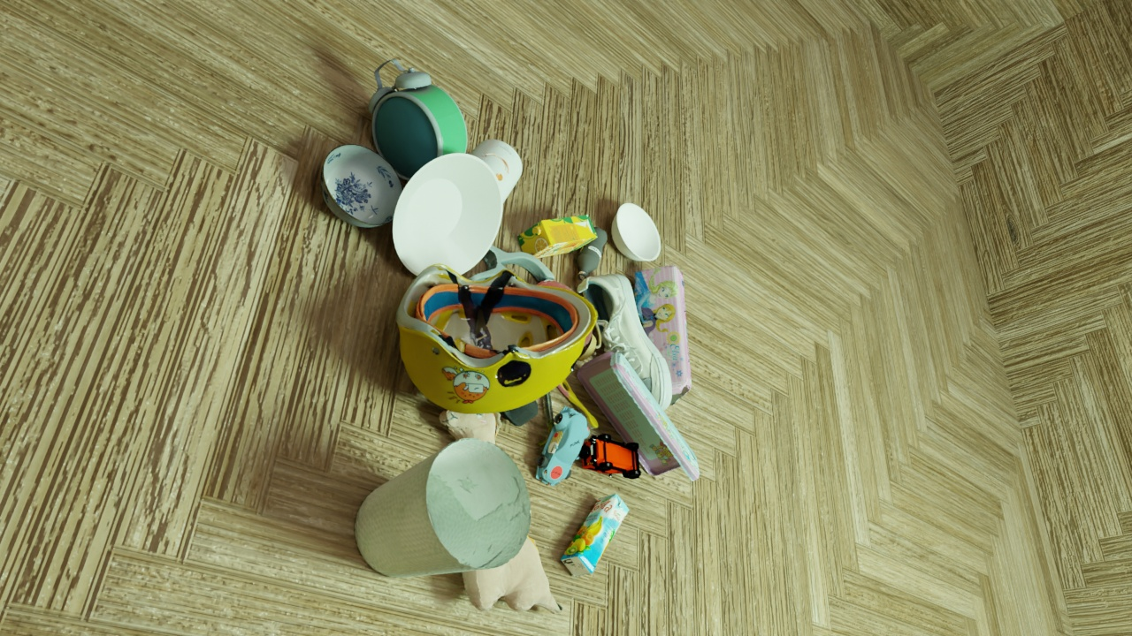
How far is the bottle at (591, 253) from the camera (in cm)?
132.6
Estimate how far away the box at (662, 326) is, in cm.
136.7
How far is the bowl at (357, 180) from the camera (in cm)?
103.1
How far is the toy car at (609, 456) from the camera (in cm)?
117.7
